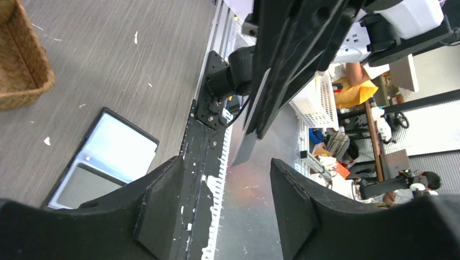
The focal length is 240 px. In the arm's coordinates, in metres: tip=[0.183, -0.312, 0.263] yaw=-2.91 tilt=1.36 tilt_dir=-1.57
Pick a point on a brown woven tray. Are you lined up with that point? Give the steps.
Brown woven tray: at (26, 72)
Going straight down, the gripper lands at: (85, 193)
Error right in the picture ≈ -0.099 m
Error up in the picture ≈ 0.133 m
Picture right, in the arm's axes = (cos(yaw), sin(yaw)) = (cos(-2.91), sin(-2.91)) = (-0.973, -0.230)
Picture up, in the arm's axes = (-sin(yaw), cos(yaw)) = (0.230, -0.973)
Move = error right × picture right + error up × picture up = -0.099 × (-0.973, -0.230) + 0.133 × (0.230, -0.973) = (0.127, -0.107) m
Goal = tip + move = (0.183, -0.312) + (0.127, -0.107) = (0.310, -0.419) m
Length of the move = √(0.127² + (-0.107)²) = 0.166 m
Lined up (within 0.02 m)? 0.166 ≥ 0.02, so no
